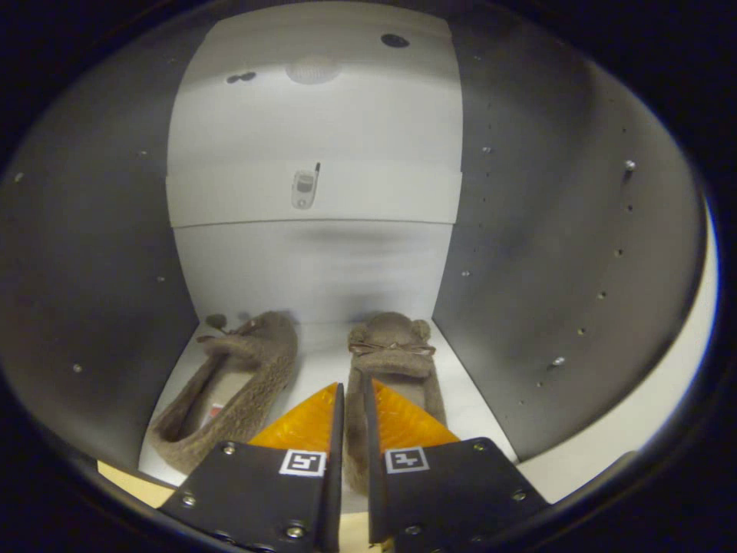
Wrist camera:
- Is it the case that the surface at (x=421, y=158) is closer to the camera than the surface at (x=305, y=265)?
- Yes
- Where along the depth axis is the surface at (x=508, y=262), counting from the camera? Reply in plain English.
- 21.0 cm, roughly.
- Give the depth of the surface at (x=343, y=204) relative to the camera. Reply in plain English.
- Roughly 27.2 cm from the viewpoint.
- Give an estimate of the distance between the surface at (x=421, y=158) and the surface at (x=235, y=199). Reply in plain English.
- 21.9 cm or so.
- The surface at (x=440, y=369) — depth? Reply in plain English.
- About 28.4 cm from the camera.
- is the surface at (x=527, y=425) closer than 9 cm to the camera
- No
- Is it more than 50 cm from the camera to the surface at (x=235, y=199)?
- No
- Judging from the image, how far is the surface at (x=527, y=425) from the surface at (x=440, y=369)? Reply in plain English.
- Just about 14.3 cm.
